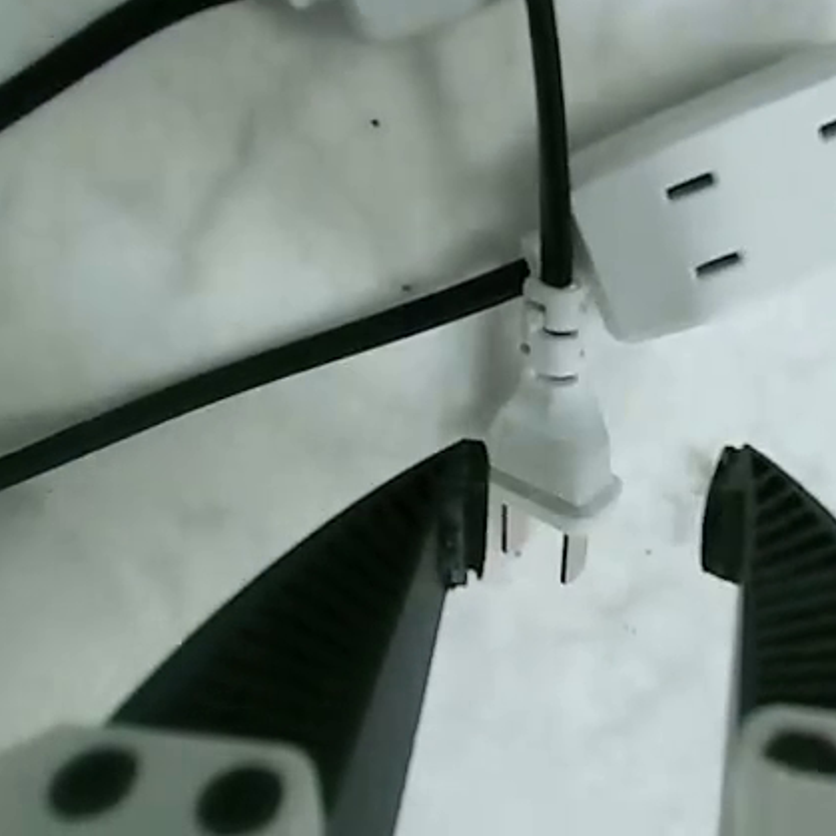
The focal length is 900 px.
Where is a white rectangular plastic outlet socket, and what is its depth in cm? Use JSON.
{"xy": [753, 186], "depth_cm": 12.9}
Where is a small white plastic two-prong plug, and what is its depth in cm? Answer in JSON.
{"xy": [547, 437], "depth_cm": 14.0}
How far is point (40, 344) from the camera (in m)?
0.151
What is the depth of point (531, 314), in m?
0.137
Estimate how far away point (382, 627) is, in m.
0.095
